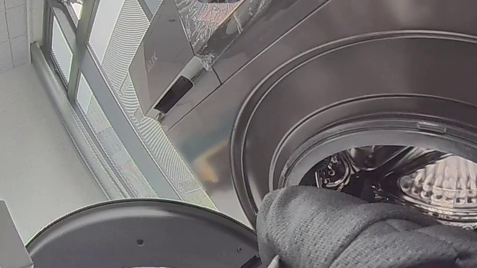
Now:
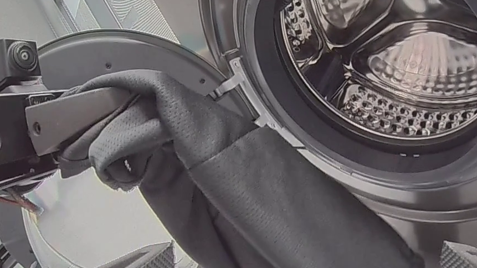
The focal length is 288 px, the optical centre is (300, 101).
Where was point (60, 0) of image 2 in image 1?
[73, 98]
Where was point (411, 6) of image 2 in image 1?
hidden
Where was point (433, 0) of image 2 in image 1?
hidden
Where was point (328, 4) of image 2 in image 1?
hidden
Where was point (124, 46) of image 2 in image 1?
[156, 221]
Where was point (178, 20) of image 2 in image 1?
[206, 178]
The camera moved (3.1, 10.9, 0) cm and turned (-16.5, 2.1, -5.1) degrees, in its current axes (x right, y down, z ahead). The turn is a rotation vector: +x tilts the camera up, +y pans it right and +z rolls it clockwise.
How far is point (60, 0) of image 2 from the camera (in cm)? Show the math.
Match in image 1: (73, 98)
Lens distortion: too large to triangulate
Depth ≈ 286.7 cm
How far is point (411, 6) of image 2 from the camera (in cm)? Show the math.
Match in image 1: hidden, so can't triangulate
Depth ≈ 50.3 cm
